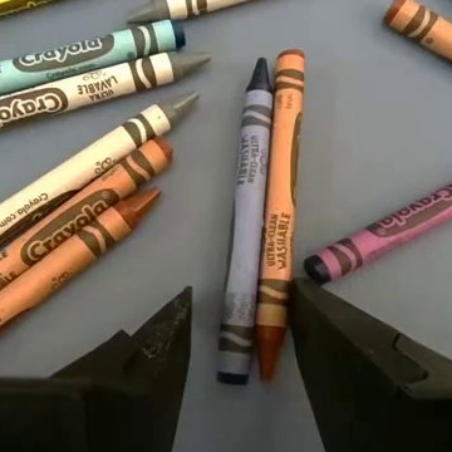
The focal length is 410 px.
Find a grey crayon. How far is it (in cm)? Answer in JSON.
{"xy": [236, 337], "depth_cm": 10.2}
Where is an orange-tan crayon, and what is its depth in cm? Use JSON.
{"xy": [289, 75], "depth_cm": 11.5}
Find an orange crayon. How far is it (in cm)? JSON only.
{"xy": [111, 227], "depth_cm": 10.6}
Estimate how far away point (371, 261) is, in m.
0.108
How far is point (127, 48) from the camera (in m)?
0.118
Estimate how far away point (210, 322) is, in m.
0.107
